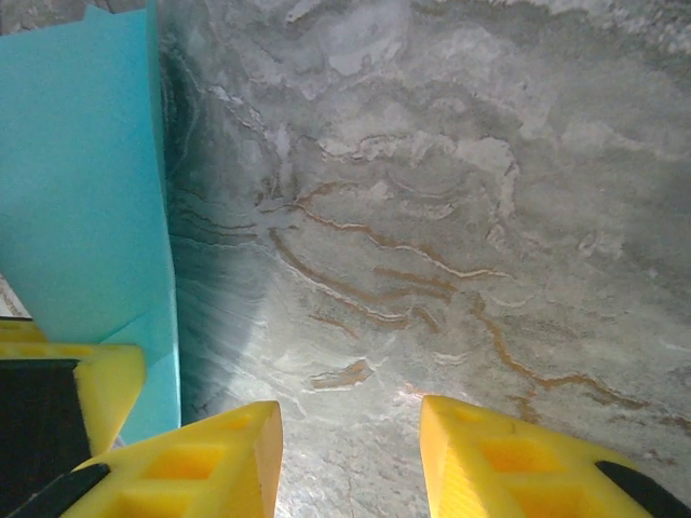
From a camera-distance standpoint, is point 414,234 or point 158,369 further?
point 158,369

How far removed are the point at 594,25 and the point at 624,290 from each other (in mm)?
49

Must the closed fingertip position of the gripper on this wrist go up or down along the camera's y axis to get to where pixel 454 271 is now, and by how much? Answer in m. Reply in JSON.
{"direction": "up", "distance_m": 0.033}

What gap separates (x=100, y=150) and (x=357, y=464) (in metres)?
0.132

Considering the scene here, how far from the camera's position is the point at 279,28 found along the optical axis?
0.119 m

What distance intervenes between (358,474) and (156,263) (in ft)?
0.339

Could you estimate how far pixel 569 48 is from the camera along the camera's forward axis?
0.257 ft

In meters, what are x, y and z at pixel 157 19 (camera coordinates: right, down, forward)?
(-0.068, -0.086, 0.150)

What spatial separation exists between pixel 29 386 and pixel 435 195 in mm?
125

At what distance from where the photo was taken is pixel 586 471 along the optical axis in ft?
0.199

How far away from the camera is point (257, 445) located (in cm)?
7.3

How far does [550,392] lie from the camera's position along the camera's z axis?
9.0 centimetres

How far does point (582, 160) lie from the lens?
80 millimetres

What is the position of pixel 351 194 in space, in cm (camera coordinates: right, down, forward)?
(0.1, -1.7, 11.3)

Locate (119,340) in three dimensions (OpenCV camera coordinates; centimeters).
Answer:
(-8.8, 3.1, 16.2)

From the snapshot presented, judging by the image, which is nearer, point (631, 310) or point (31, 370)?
point (631, 310)

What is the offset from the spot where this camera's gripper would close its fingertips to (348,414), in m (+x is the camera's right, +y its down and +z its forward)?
(-0.001, 0.011, 0.033)

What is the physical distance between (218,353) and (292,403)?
0.126 ft

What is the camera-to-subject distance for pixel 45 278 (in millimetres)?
149

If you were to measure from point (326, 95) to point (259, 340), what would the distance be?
82mm

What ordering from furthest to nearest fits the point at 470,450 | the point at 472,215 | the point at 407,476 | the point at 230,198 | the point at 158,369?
the point at 158,369 > the point at 230,198 > the point at 407,476 > the point at 472,215 > the point at 470,450

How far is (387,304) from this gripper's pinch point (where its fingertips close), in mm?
31

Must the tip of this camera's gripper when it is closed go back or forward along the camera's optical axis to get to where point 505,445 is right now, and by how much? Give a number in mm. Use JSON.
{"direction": "back", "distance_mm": 23}

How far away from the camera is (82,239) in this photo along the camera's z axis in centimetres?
14.8

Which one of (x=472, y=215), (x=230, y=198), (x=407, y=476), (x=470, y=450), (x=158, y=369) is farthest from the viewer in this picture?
(x=158, y=369)

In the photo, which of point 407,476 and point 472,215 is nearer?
point 472,215

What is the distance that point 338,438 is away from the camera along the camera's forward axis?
0.130 m
